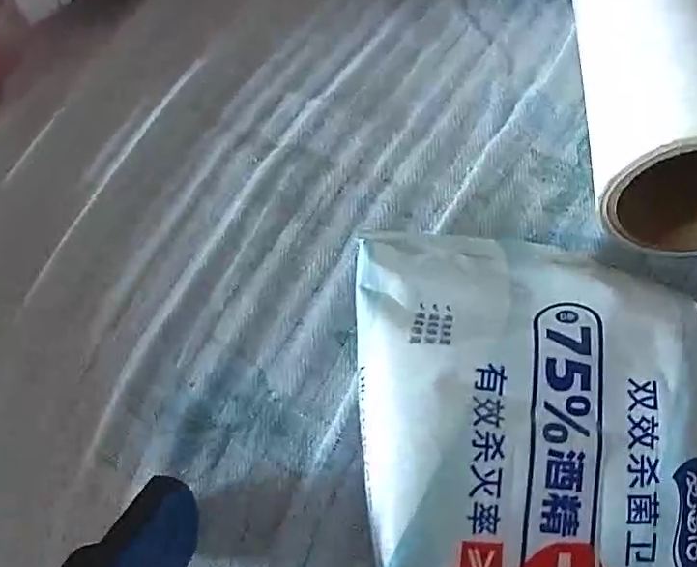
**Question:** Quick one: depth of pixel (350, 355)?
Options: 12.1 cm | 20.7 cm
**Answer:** 12.1 cm

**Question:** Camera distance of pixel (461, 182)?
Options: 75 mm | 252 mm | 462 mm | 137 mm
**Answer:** 137 mm

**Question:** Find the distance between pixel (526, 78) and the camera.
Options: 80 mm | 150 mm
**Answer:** 150 mm

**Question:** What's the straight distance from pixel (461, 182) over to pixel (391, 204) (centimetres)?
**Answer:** 1.8 cm

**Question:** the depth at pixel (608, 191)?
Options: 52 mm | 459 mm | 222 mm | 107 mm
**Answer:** 107 mm

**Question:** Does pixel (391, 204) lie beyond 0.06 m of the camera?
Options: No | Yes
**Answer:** Yes

